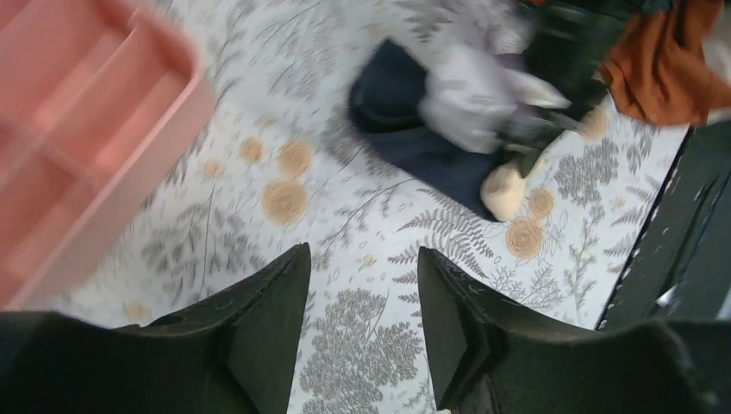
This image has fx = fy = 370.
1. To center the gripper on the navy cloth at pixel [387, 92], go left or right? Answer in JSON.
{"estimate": "right"}
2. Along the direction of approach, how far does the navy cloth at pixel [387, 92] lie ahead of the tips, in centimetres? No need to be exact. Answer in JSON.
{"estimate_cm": 23}
